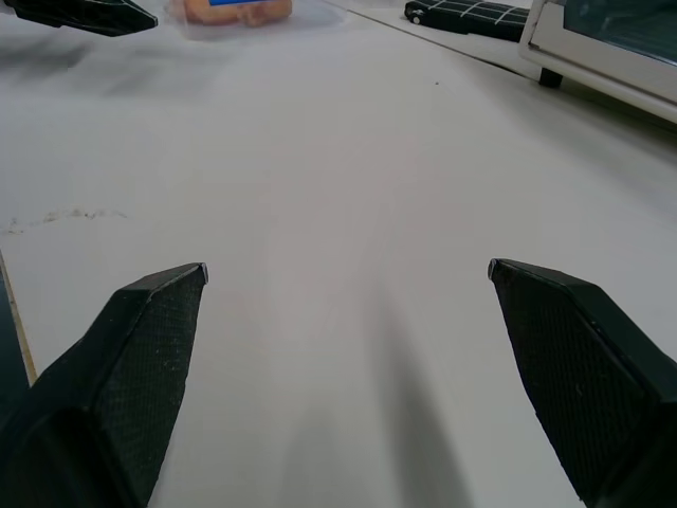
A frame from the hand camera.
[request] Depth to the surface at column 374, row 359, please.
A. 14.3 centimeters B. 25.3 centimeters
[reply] A. 14.3 centimeters
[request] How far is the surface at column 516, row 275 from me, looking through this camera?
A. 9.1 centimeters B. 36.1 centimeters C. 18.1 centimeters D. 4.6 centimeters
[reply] A. 9.1 centimeters
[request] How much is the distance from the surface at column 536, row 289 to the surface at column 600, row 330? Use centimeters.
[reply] 1.8 centimeters
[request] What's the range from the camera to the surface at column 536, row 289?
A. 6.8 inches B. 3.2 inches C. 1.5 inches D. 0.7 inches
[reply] B. 3.2 inches
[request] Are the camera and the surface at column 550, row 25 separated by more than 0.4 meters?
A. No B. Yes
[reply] A. No
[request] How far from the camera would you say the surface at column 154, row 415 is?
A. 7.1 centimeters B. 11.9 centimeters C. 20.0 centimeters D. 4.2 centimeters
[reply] A. 7.1 centimeters
